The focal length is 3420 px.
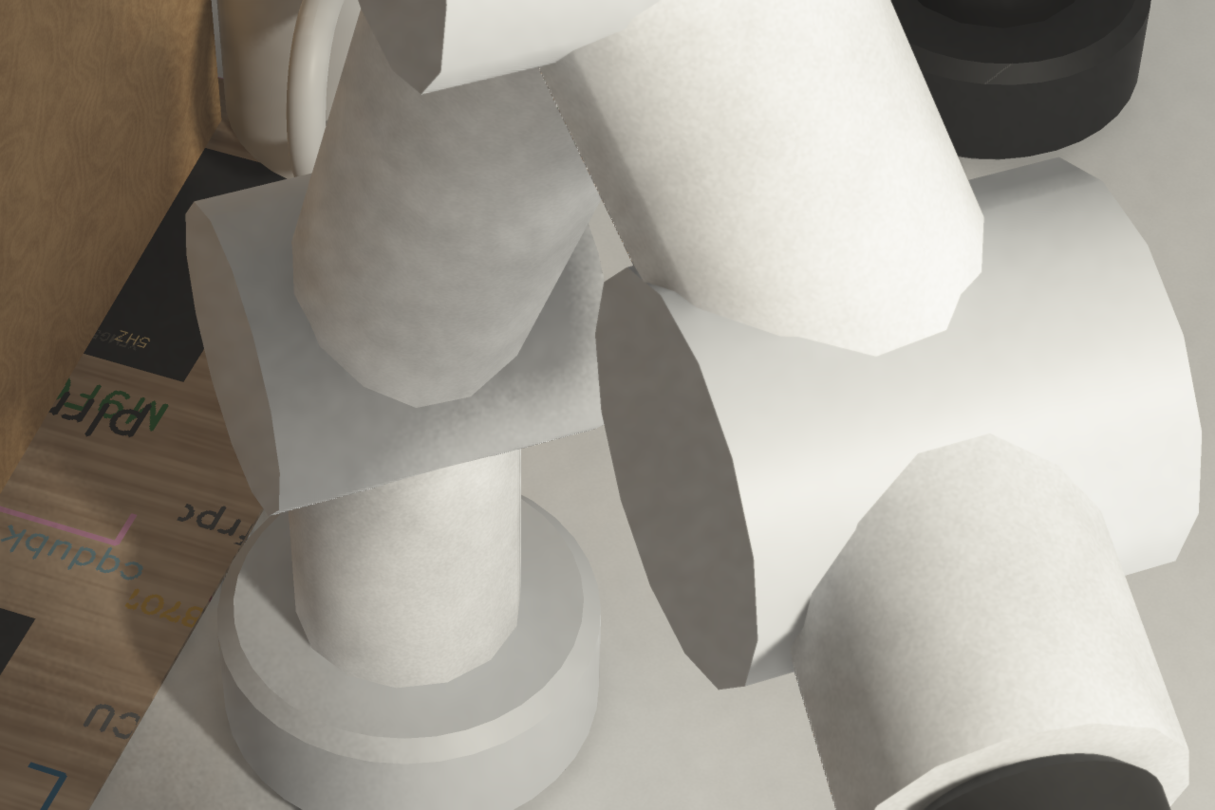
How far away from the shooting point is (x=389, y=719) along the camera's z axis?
2.500 feet

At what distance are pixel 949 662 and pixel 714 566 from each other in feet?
0.154

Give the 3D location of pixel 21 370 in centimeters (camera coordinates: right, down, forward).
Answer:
(-14.5, -0.9, 84.5)

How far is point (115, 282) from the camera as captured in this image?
2.936 feet

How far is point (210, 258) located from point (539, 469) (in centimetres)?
17.8

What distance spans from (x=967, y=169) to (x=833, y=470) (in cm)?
45.5

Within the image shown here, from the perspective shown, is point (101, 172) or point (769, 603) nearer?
point (769, 603)

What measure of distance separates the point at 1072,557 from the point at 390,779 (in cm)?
29.8

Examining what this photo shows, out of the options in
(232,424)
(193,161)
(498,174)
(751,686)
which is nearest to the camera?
(498,174)

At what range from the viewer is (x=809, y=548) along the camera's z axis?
49.7 centimetres

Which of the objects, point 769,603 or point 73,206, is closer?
point 769,603

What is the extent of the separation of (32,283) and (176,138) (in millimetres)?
90

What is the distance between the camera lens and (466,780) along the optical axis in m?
0.767

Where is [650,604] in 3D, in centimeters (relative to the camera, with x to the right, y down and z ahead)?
(1.1, 4.9, 83.2)

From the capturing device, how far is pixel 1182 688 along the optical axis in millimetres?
817

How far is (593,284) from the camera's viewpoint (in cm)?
69.6

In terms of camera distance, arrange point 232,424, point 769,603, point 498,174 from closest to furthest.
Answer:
point 769,603, point 498,174, point 232,424

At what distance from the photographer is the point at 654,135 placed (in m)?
0.489

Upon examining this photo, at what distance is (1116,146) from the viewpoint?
3.109 feet

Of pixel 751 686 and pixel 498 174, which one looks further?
pixel 751 686

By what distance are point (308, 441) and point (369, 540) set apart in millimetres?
53

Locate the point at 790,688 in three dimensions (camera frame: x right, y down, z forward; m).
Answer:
(0.044, 0.068, 0.815)

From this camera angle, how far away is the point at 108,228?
0.880 meters
